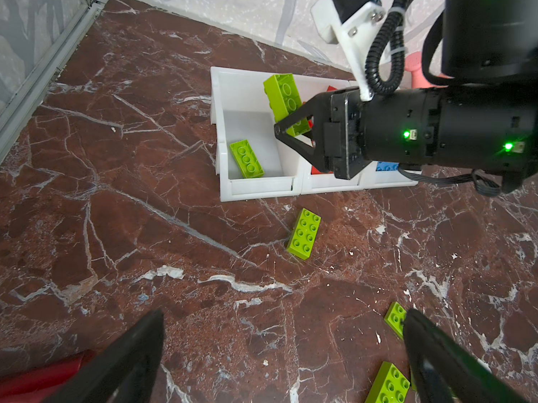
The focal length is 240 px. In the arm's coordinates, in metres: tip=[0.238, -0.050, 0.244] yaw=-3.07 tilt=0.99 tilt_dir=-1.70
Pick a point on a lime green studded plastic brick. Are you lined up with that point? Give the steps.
Lime green studded plastic brick: at (304, 233)
Spot straight below the gripper: (224, 326)
Offset right in the picture ≈ 0.102 m
Offset up in the picture ≈ 0.112 m
Picture right, in the arm's axes = (cos(yaw), sin(yaw)) = (cos(-3.07), sin(-3.07)) = (-0.997, -0.072)
Picture up, in the arm's axes = (-sin(yaw), cos(yaw)) = (0.072, -0.997)
Move = offset right · picture right + offset up · picture up = 0.102 · (-0.997, -0.072) + 0.112 · (0.072, -0.997) = (-0.094, -0.119) m
Target = tip + move = (0.238, -0.050) + (-0.094, -0.119) = (0.144, -0.169) m
Distance to move = √((-0.094)² + (-0.119)²) = 0.152 m
Lined up (within 0.02 m)? 0.152 ≥ 0.02, so no
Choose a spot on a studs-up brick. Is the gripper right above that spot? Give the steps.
Studs-up brick: at (390, 384)
Spot straight below the gripper: (224, 326)
Offset right in the picture ≈ 0.212 m
Offset up in the picture ≈ -0.061 m
Picture right, in the arm's axes = (cos(yaw), sin(yaw)) = (cos(-3.07), sin(-3.07)) = (-0.997, -0.072)
Picture up, in the arm's axes = (-sin(yaw), cos(yaw)) = (0.072, -0.997)
Move = offset right · picture right + offset up · picture up = 0.212 · (-0.997, -0.072) + (-0.061) · (0.072, -0.997) = (-0.216, 0.046) m
Target = tip + move = (0.238, -0.050) + (-0.216, 0.046) = (0.022, -0.004) m
Distance to move = √((-0.216)² + 0.046²) = 0.221 m
Lined up (within 0.02 m)? 0.221 ≥ 0.02, so no
